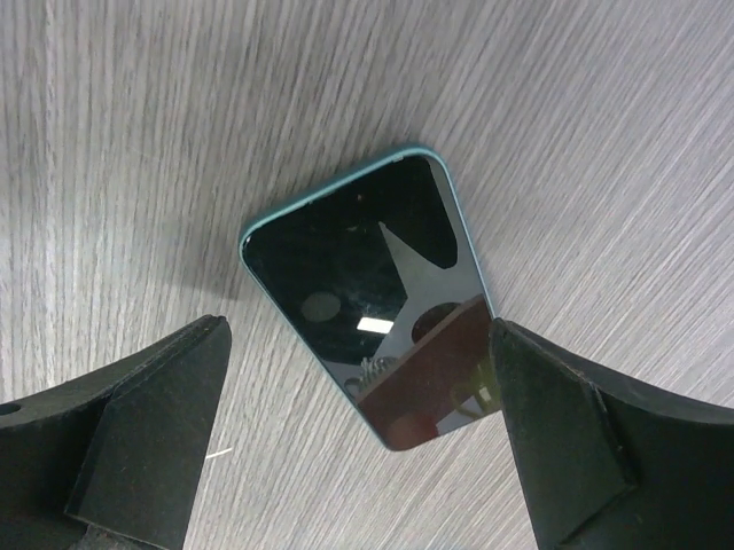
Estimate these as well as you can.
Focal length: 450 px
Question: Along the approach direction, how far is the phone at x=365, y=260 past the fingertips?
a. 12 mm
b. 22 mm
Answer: b.

